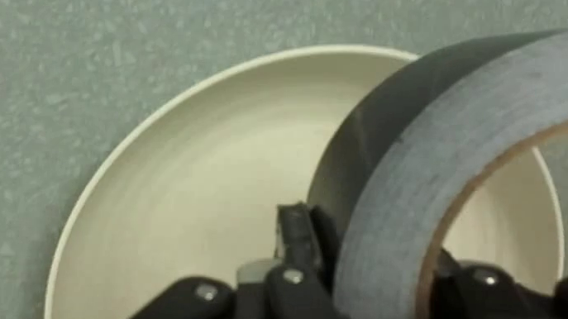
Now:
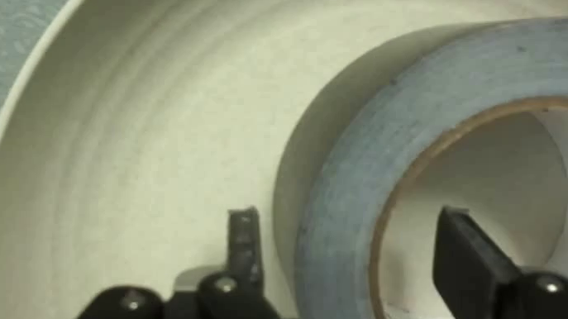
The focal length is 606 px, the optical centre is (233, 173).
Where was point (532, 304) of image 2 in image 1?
on the gripper
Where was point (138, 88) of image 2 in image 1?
[181, 148]
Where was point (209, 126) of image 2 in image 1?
[218, 179]
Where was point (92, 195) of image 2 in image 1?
[131, 209]
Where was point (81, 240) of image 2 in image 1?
[116, 237]
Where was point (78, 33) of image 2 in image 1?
[167, 118]
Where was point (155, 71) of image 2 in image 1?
[195, 139]
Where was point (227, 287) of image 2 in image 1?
on the gripper
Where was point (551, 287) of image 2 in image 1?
on the gripper
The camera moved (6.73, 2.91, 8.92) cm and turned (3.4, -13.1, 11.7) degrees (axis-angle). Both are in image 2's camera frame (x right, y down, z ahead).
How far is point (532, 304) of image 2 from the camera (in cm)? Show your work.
Match in image 1: it moves with the camera, so can't triangulate
Estimated depth ≈ 11.4 cm
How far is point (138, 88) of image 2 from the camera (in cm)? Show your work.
Match in image 1: (181, 148)
Lens distortion: small
With the camera's turn undone = (181, 148) rotated by (-3.4, 13.1, -11.7) degrees = (319, 181)
Disparity in x = 319 - 138 = 181 px
Pixels from centre = 319 - 233 = 86 px
Depth = (focal length * move right - pixels from centre * move ahead) / disparity = (606 * 6.73 - 86 * 8.92) / 181 = (4078.38 - 767.12) / 181 = 3311.26 / 181 = 18.3 cm
